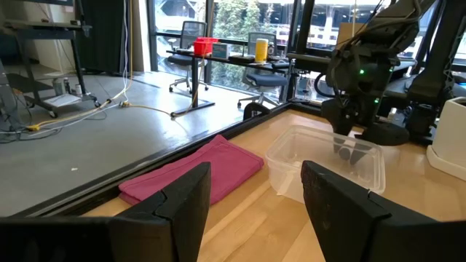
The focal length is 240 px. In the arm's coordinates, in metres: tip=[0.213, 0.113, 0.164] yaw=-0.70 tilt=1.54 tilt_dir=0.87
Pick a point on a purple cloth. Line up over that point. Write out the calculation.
Purple cloth: pixel (235, 164)
Where the gripper would land: below the image
Error right in the image ≈ 0.005 m
Error up in the image ≈ 0.286 m
Image right, in the arm's axes = (cos(yaw), sin(yaw)) = (cos(-0.70), sin(-0.70)) = (0.765, -0.644)
Image up, in the arm's axes = (-sin(yaw), cos(yaw)) = (0.644, 0.765)
Move = error right · image right + error up · image up = 0.005 · (0.765, -0.644) + 0.286 · (0.644, 0.765) = (0.188, 0.216) m
Target = tip + move = (0.213, 0.113) + (0.188, 0.216) = (0.401, 0.329) m
Distance to move = √(0.188² + 0.216²) = 0.286 m
Lined up before the move (within 0.02 m)? 0.286 ≥ 0.02, so no
